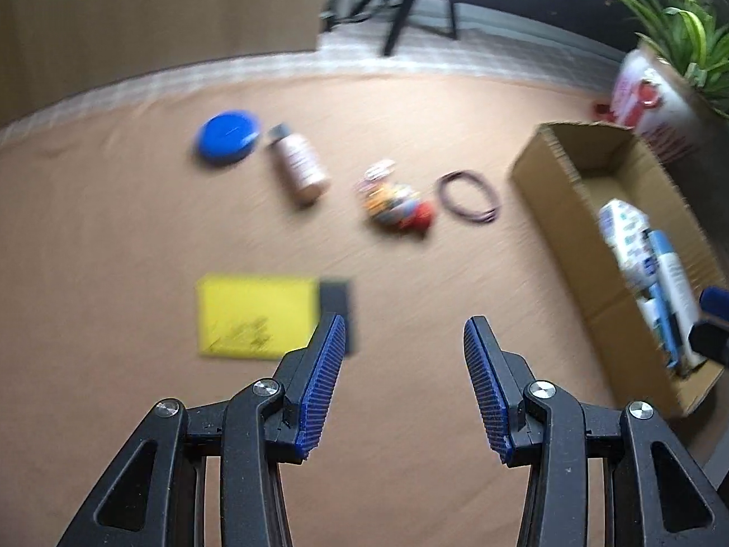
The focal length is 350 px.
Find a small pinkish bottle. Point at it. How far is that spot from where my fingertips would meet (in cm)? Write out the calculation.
Where the fingertips would meet: pixel (404, 321), depth ≈ 13.1 cm
Small pinkish bottle: pixel (299, 163), depth ≈ 23.6 cm
Ahead = object depth − fingertip depth = 23.6 − 13.1 = 10.5 cm
Right of the fingertips ≈ -7.5 cm
Down from the fingertips ≈ -8.4 cm
Straight-line distance = √(ahead² + right² + down²) = √(10.5² + (-7.5)² + (-8.4)²) = 15.4 cm
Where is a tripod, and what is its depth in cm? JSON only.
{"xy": [399, 26], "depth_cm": 35.5}
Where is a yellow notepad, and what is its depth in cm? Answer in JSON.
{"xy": [257, 317], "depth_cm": 18.9}
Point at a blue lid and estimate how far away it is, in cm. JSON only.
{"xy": [226, 135], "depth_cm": 23.9}
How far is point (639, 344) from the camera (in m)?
0.188
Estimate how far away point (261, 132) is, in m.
0.264
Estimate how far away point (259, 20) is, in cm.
29.4
